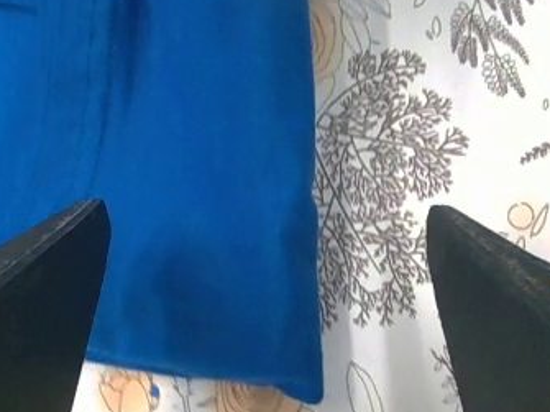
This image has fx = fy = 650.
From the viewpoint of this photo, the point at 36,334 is 109 mm away.
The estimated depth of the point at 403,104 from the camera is 192 mm.
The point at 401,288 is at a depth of 187 mm.
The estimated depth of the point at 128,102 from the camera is 194 mm.
